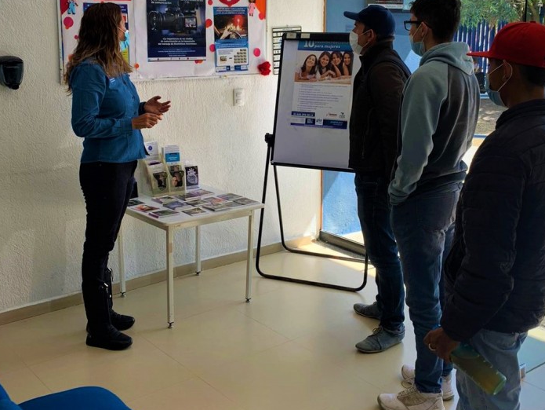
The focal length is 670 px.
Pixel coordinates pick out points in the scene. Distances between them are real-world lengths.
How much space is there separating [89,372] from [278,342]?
37.0 inches

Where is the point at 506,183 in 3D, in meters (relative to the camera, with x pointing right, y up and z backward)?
(0.56, 0.05, -1.60)

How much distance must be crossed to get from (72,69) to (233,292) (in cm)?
168

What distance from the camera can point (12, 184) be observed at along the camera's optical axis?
141 inches

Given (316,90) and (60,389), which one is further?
(316,90)

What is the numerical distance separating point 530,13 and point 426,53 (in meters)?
0.69

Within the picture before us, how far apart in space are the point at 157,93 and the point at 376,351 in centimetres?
198

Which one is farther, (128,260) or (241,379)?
(128,260)

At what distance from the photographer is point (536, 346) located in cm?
318

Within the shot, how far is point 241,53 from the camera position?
4.36 metres

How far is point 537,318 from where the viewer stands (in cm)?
175

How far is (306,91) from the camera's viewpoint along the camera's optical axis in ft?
13.4

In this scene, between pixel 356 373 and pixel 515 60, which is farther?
pixel 356 373

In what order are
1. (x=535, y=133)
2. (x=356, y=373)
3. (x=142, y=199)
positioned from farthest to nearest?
(x=142, y=199), (x=356, y=373), (x=535, y=133)

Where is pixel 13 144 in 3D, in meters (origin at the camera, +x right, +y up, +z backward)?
(-1.36, 0.32, -3.54)

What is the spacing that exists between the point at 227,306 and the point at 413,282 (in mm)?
1510

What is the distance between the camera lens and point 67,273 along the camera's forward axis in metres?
3.86

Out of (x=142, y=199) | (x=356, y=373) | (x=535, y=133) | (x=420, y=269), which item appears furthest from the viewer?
(x=142, y=199)

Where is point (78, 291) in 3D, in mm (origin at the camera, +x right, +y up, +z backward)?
(-1129, -503, -3924)

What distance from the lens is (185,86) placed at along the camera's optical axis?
4.15 metres

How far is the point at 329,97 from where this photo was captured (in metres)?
4.04

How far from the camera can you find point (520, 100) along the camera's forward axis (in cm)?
171

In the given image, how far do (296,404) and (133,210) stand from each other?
4.61 ft
